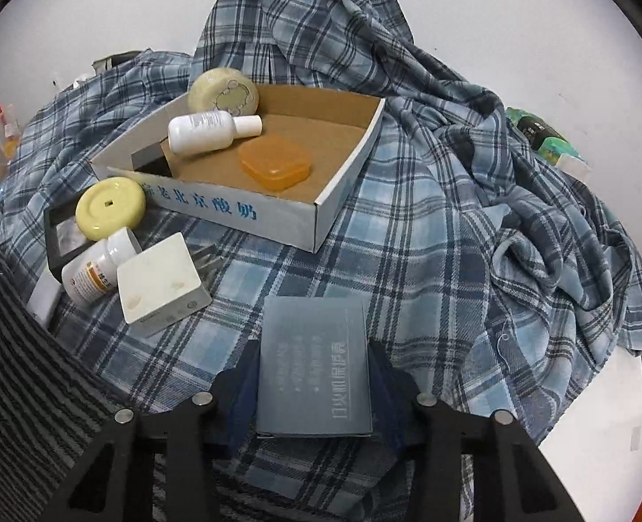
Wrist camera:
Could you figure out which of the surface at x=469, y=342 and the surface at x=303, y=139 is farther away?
the surface at x=303, y=139

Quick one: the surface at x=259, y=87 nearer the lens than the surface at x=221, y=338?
nope

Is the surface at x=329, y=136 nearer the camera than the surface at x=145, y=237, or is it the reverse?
the surface at x=145, y=237

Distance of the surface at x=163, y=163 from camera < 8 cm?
nope

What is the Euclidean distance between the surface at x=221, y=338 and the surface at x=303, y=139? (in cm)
20.2 cm

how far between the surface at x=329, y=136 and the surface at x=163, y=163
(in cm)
15.9 cm

